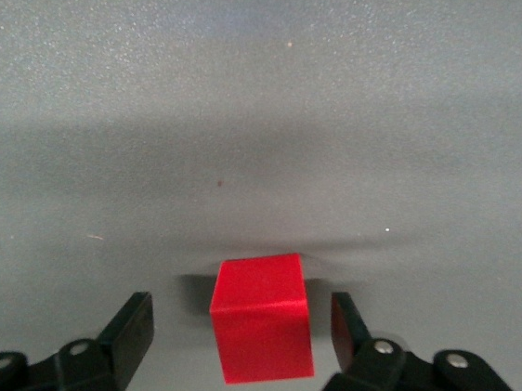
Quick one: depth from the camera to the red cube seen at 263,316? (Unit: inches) 5.0 in from the camera.
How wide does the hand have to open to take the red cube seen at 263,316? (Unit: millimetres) Somewhere near 34 mm.
